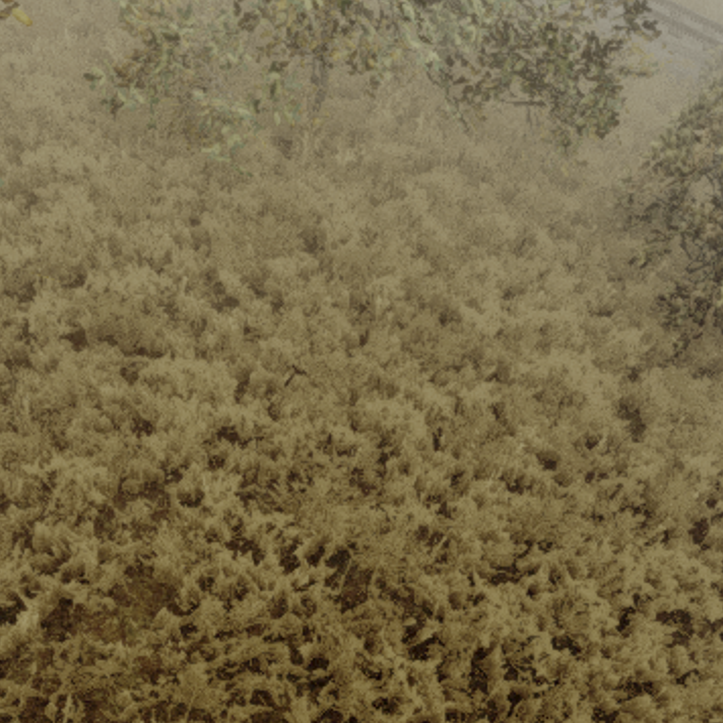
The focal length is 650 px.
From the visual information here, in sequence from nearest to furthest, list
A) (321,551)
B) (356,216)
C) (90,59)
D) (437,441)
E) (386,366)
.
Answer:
1. (321,551)
2. (437,441)
3. (386,366)
4. (356,216)
5. (90,59)

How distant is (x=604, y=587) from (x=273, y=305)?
16.4 ft

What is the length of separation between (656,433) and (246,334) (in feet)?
17.0

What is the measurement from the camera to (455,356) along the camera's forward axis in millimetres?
8066

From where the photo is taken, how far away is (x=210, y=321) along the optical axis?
7.47 metres

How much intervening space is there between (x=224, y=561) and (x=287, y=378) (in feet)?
7.52

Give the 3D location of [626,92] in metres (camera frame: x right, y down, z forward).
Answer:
(6.06, -5.98, 15.28)

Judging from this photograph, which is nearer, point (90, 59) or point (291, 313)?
point (291, 313)

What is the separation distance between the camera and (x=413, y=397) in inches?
293

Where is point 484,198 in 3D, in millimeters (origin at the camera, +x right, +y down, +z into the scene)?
(1966, -2491, 10530)

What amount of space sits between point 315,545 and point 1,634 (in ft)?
8.26

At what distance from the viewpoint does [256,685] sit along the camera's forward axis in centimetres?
503

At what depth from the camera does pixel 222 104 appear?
274 inches

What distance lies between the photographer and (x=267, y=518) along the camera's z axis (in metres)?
5.69

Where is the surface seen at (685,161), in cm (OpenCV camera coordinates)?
(413, -249, 836)

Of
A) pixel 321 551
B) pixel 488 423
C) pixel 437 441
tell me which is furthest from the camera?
pixel 437 441

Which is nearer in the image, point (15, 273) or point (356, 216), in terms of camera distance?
point (15, 273)

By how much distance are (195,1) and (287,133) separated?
232cm

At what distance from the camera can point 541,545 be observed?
6.53 m

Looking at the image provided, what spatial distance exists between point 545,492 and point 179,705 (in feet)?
13.8

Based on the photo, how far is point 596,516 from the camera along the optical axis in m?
6.91

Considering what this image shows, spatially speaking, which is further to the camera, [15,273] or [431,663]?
[15,273]

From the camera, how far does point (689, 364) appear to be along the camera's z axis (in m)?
9.38
